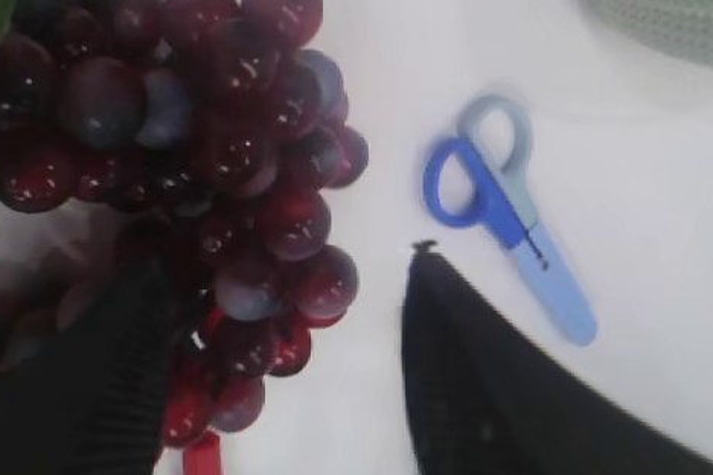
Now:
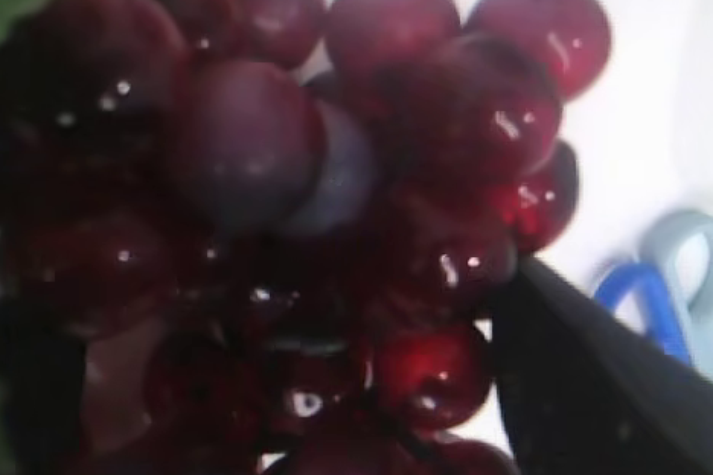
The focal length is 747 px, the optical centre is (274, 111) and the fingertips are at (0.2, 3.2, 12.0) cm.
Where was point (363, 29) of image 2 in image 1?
[177, 21]
